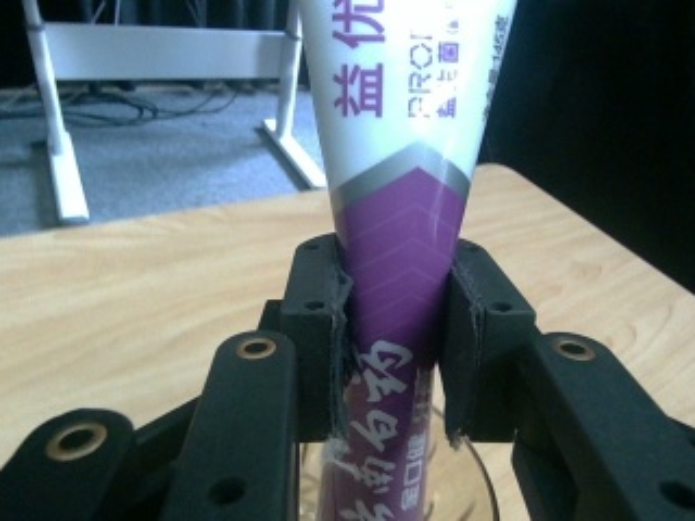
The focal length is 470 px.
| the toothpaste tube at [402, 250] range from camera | 85 mm |
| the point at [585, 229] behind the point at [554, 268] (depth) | 68 mm |
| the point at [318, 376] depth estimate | 79 mm |
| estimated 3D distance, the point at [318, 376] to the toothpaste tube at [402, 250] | 27 mm |
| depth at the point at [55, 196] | 1306 mm |
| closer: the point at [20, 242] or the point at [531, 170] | the point at [20, 242] |
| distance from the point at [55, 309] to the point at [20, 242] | 75 mm |
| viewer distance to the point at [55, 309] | 285 mm |
